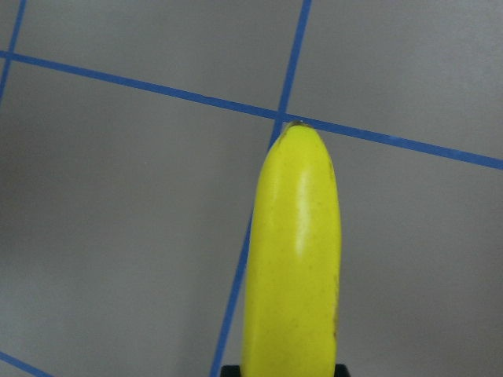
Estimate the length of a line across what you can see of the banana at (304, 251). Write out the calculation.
True size ≈ 3.5 cm
Endpoints: (250, 248), (339, 253)
Size in pixels = √((339 − 250)² + (253 − 248)²) = 89 px
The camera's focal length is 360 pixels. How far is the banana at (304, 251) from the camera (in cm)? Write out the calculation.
Depth = focal length × true size / size in pixels = 360 × 3.5 / 89 = 14.2 cm
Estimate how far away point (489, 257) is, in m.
0.36
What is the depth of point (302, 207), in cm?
13.9
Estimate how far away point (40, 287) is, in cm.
48.9
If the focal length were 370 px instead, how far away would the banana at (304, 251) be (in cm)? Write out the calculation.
Depth = focal length × true size / size in pixels = 370 × 3.5 / 89 = 14.6 cm
